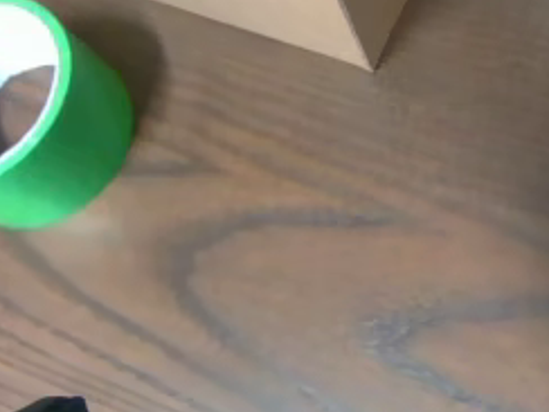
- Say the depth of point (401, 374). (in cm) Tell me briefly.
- Approximately 27.7 cm.
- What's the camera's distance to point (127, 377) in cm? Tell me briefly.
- About 31.4 cm.
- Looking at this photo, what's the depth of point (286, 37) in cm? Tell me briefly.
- 33.0 cm from the camera.
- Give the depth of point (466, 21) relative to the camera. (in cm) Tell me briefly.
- The depth is 31.3 cm.
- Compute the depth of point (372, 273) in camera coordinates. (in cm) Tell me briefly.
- Roughly 29.3 cm from the viewpoint.
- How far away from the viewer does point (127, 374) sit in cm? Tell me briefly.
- The depth is 31.4 cm.
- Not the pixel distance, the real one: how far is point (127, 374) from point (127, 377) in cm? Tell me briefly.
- I'd say 0.1 cm.
